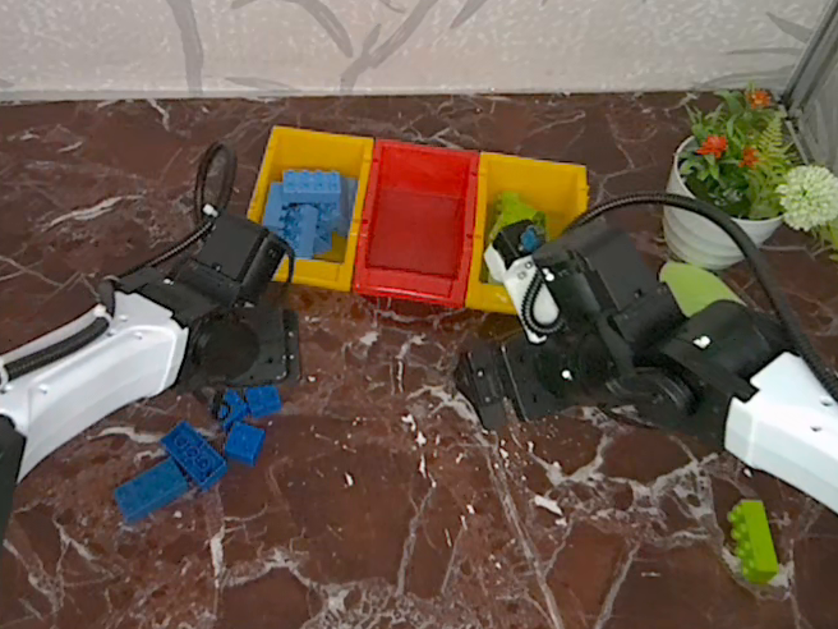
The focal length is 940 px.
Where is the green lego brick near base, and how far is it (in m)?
(751, 535), 0.842 m
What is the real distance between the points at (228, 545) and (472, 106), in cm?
63.2
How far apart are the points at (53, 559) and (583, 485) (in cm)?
50.3
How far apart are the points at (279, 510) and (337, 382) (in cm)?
14.3
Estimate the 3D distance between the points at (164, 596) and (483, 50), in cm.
75.1
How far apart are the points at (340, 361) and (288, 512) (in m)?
0.168
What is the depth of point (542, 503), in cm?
89.4
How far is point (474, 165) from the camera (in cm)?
106.3
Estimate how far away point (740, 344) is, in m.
0.566
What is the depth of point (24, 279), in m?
1.057
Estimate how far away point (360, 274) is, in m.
1.010
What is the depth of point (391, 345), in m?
1.003
